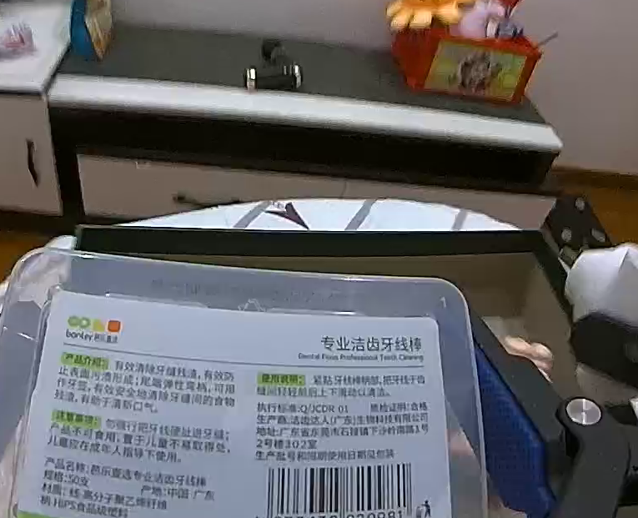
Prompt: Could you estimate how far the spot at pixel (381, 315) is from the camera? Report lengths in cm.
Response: The depth is 9.1 centimeters.

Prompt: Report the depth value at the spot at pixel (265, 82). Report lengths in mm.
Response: Looks like 1014 millimeters.

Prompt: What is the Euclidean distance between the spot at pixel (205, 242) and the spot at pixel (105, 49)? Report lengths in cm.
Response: ~98.4 centimeters

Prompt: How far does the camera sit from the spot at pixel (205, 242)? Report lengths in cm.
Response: 26.1 centimeters.

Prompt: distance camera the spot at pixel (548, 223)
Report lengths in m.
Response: I'd say 1.582 meters.

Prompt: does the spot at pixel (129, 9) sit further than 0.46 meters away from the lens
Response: yes

